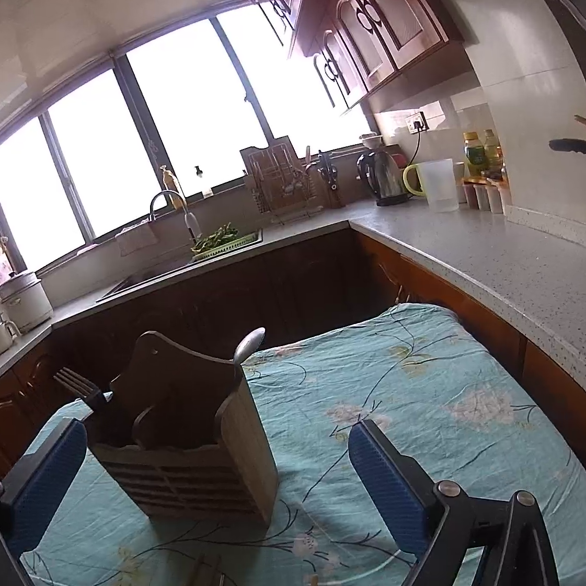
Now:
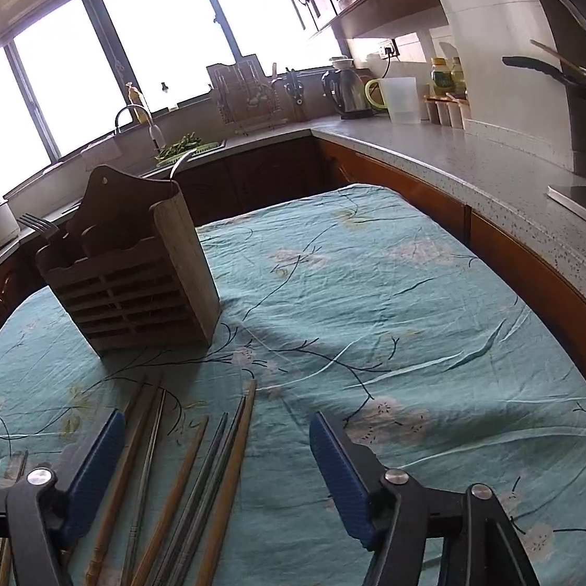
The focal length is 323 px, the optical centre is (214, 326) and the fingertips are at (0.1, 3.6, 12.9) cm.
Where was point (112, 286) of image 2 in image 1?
[168, 475]
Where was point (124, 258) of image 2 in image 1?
[184, 458]
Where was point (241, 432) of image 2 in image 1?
out of view
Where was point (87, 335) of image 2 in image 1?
[136, 500]
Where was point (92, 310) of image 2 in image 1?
[144, 486]
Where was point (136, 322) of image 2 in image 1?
[193, 504]
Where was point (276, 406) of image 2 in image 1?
out of view
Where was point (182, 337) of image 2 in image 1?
[240, 518]
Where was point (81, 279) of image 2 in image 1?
[133, 462]
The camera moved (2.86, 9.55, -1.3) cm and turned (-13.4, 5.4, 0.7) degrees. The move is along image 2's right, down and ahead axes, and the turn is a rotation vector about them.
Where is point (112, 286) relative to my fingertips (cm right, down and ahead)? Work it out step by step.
Match in image 1: (168, 475)
Lens distortion: too large to triangulate
Depth by eye ≈ 26.3 cm
Right of the camera ≈ -8.7 cm
Down from the camera ≈ -3.5 cm
Offset = (right, down, depth) - fingertips = (-8.7, -3.5, 26.3) - (0.1, 3.6, 12.9) = (-8.8, -7.1, 13.4) cm
Between the fingers? no
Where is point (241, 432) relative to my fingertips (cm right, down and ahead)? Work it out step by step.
Match in image 1: out of view, so can't triangulate
Depth by eye ≈ 20.1 cm
Right of the camera ≈ 1.7 cm
Down from the camera ≈ 6.9 cm
Offset = (right, down, depth) - fingertips = (1.7, 6.9, 20.1) - (0.1, 3.6, 12.9) = (1.6, 3.3, 7.2) cm
Between the fingers? no
